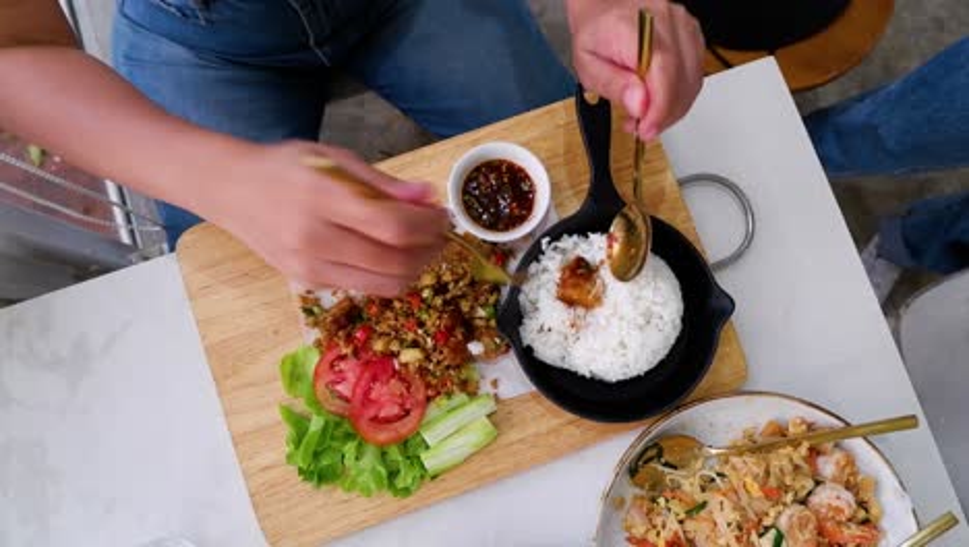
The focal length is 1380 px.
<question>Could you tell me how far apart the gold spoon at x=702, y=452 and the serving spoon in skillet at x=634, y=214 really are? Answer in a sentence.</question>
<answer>Measured point to point, the gold spoon at x=702, y=452 and the serving spoon in skillet at x=634, y=214 are 17.6 centimeters apart.</answer>
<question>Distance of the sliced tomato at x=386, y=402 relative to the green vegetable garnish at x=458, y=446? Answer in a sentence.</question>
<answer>The real-world distance between the green vegetable garnish at x=458, y=446 and the sliced tomato at x=386, y=402 is approximately 6.1 centimeters.</answer>
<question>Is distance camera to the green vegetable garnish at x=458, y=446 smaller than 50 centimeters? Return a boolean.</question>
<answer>False</answer>
